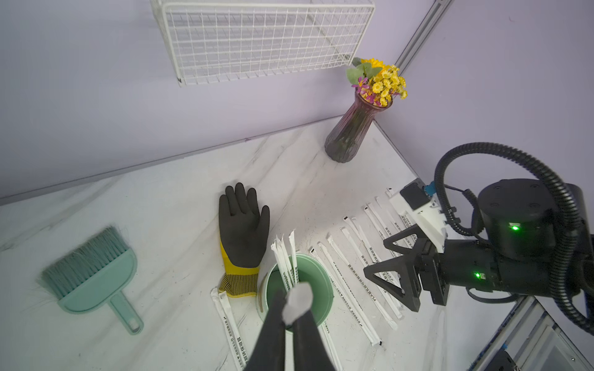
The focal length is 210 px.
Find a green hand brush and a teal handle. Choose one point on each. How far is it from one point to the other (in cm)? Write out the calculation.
Green hand brush: pixel (87, 279), depth ≈ 37.7 cm
Teal handle: pixel (120, 305), depth ≈ 37.2 cm
Difference in the image plane ≈ 7.7 cm
Depth difference = 37.7 − 37.2 = 0.5 cm
Total distance = √(difference in the image plane² + depth difference²) = √(7.7² + 0.5²) = 7.7 cm
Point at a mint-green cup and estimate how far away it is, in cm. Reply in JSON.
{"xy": [312, 272], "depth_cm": 36.5}
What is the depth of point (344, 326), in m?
0.442
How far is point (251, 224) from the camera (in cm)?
48.3
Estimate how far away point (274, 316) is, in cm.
7.6
